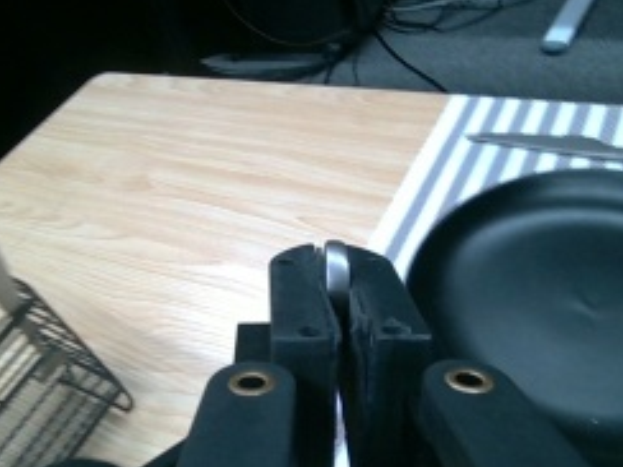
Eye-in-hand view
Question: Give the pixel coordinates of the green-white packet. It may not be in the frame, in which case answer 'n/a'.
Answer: n/a

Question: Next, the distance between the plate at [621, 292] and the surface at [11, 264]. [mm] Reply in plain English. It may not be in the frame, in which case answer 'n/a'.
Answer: The real-world distance between the plate at [621, 292] and the surface at [11, 264] is approximately 501 mm.

